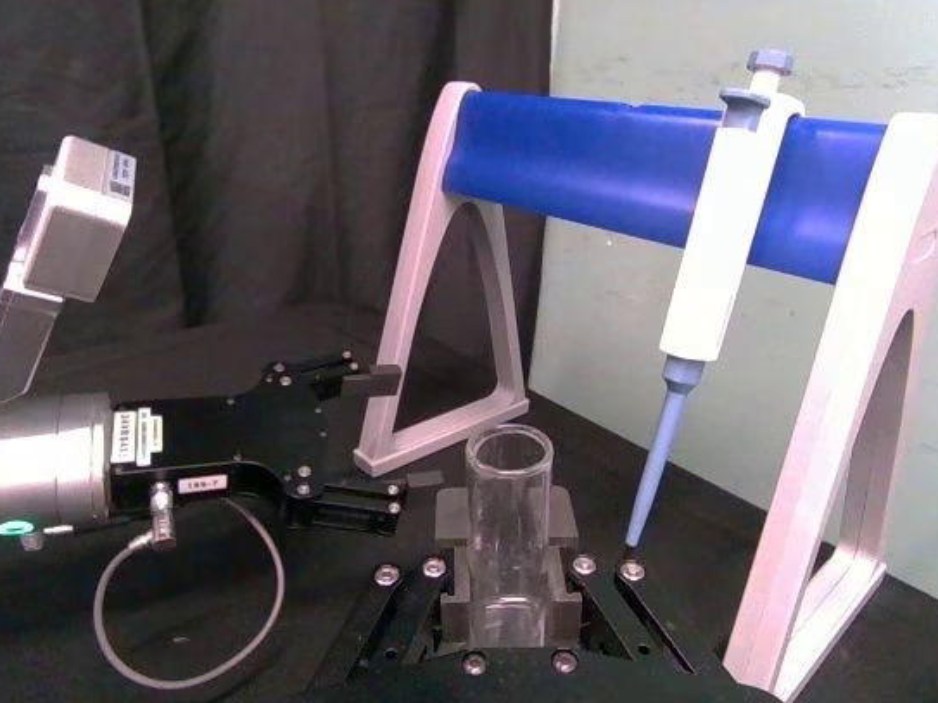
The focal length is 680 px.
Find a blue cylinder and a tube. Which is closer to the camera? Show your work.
Blue cylinder: pixel (608, 166), depth ≈ 37.2 cm
Tube: pixel (512, 453), depth ≈ 14.1 cm
Comparison: 14.1 < 37.2
Closer to the camera: tube
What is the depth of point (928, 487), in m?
0.680
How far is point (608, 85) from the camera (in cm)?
87.0
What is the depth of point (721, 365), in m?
0.839
